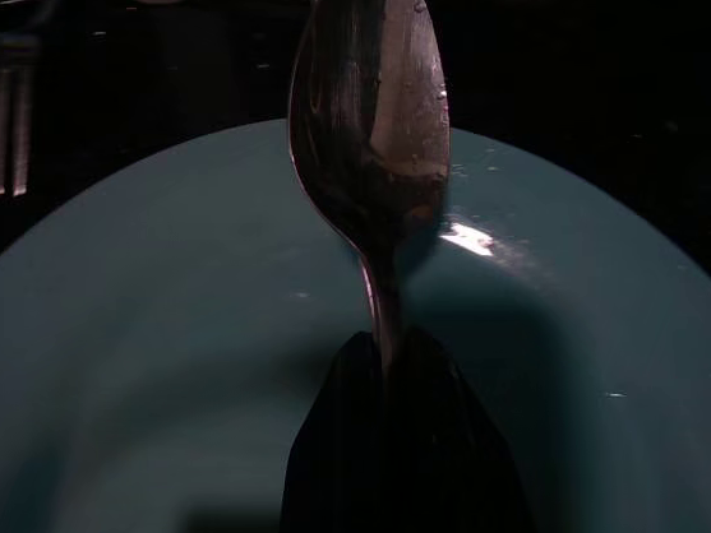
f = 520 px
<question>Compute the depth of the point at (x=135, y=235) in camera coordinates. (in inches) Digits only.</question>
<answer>5.5</answer>
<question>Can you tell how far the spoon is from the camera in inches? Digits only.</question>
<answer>4.3</answer>
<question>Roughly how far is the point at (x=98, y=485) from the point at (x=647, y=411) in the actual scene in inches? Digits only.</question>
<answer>5.0</answer>
